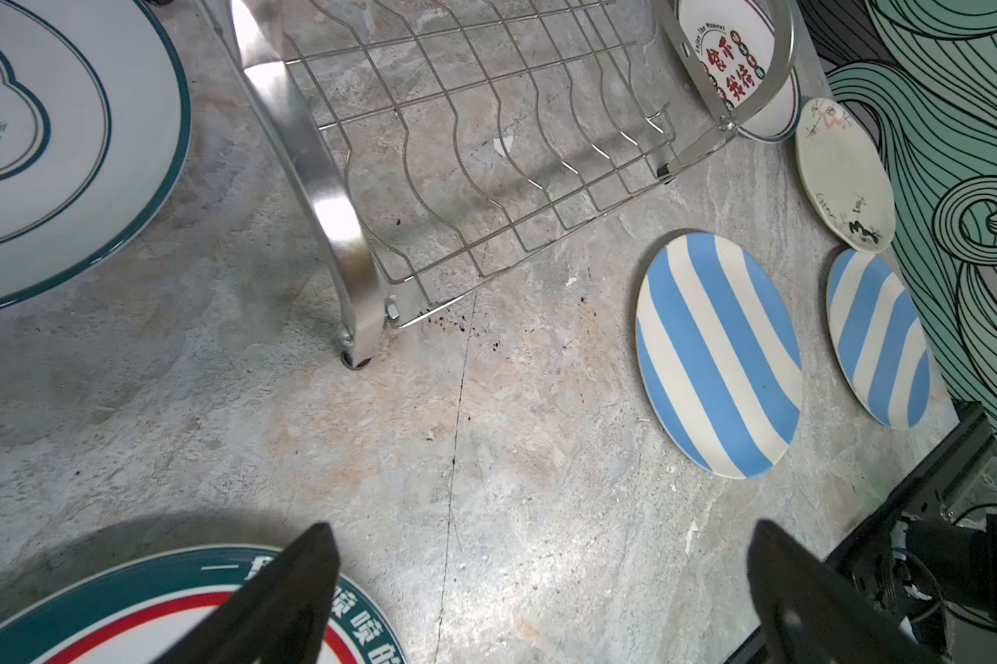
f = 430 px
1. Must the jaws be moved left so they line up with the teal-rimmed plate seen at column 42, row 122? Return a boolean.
True
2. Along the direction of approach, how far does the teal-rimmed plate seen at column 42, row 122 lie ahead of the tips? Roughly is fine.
Roughly 6 in
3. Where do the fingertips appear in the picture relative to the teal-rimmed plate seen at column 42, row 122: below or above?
Below
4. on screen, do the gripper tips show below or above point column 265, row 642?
Above
